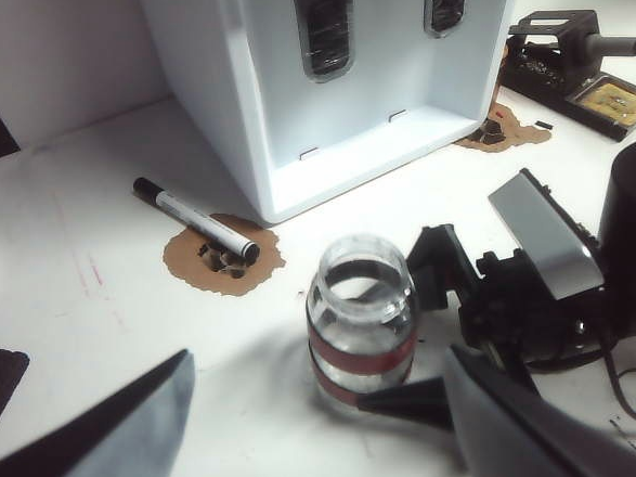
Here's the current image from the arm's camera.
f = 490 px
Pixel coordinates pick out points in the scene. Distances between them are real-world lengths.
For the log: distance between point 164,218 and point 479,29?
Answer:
326 mm.
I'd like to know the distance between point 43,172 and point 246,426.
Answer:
349 mm.
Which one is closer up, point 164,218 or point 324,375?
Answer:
Point 324,375.
